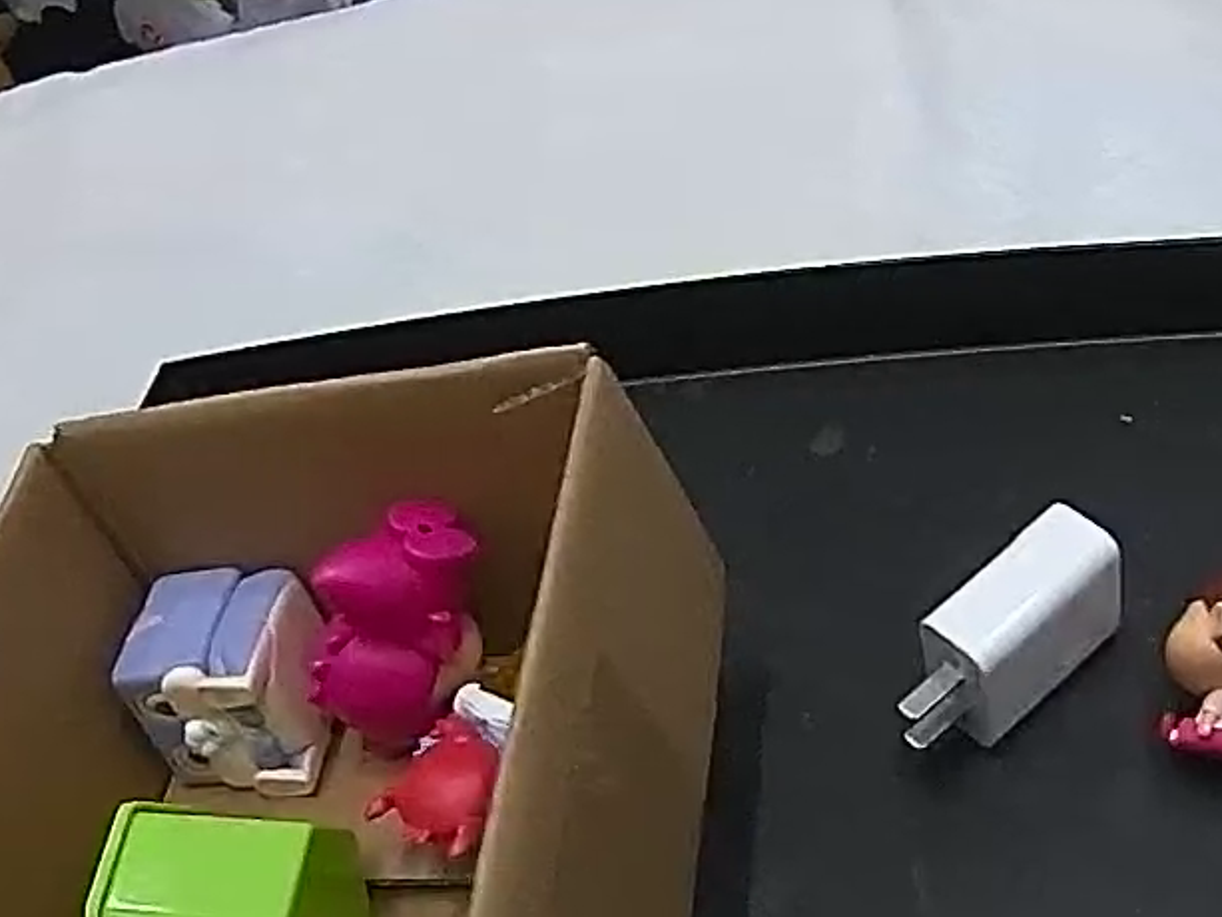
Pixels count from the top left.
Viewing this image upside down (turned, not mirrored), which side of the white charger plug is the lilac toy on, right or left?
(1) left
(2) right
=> (2)
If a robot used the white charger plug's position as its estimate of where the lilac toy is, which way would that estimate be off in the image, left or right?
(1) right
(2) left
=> (1)
